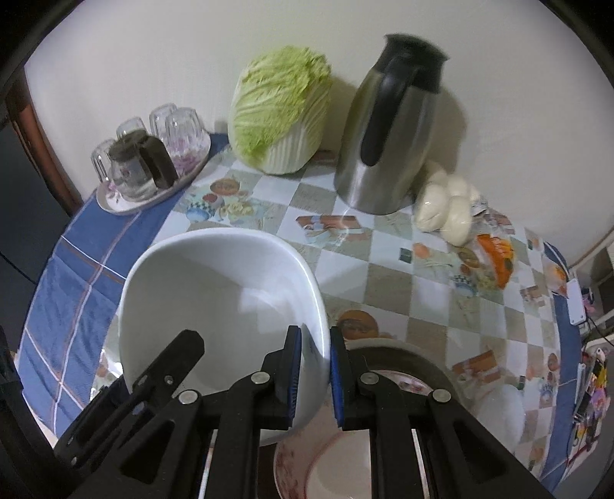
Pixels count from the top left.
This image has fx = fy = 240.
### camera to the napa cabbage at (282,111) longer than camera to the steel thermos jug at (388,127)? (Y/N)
Y

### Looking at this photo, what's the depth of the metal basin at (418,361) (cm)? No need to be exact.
20 cm

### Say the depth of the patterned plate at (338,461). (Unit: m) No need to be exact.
0.18 m

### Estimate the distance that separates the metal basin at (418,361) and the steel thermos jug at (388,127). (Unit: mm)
232 mm

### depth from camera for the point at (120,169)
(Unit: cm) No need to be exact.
27 cm

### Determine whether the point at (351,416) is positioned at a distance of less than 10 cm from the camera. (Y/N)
Y

